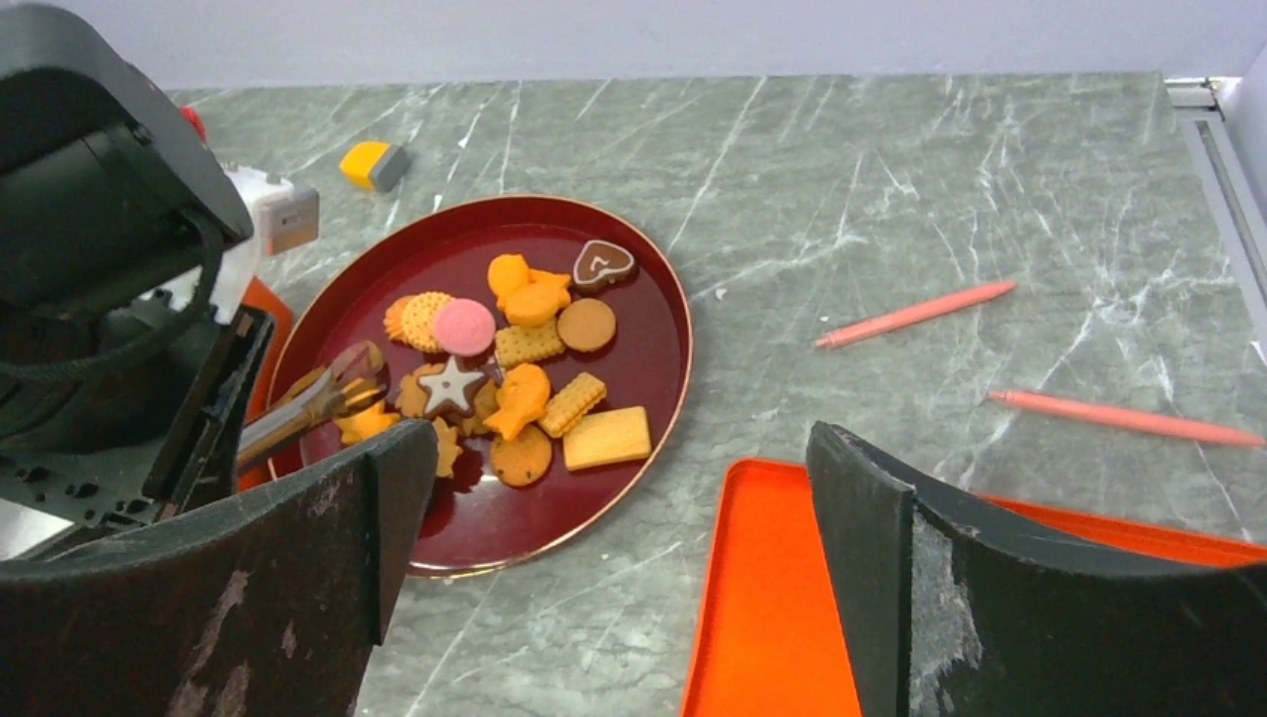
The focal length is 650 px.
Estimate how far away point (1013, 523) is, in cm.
8.6
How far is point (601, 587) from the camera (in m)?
0.378
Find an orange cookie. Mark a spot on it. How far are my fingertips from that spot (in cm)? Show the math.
Where the fingertips would meet: pixel (620, 437), depth ≈ 14.9 cm
Orange cookie: pixel (520, 456), depth ≈ 41.8 cm
Forward = object depth - fingertip depth = 41.8 - 14.9 = 26.9 cm
Right of the fingertips ≈ -7.4 cm
Down from the fingertips ≈ 4.6 cm
Total distance = sqrt(forward^2 + right^2 + down^2) = sqrt(26.9^2 + (-7.4)^2 + 4.6^2) = 28.3 cm
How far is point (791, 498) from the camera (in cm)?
38.8
